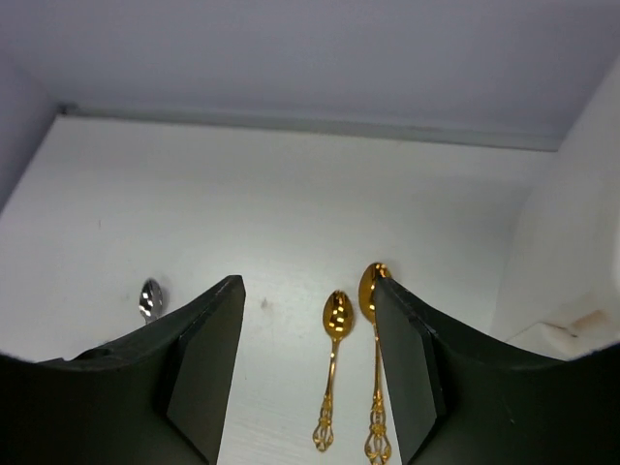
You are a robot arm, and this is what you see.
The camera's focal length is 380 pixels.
What's the z-distance of the point at x=349, y=304 from the camera (cm)?
=> 42.3
If you measured straight from the point at x=370, y=241 to the point at x=557, y=27 with a ruler, what would you get (cm)?
=> 28.2
What distance separates the point at x=370, y=241 from the camera (cm)?
=> 46.5
Would you say the point at x=557, y=27 sits under 50cm away from the camera?
=> yes
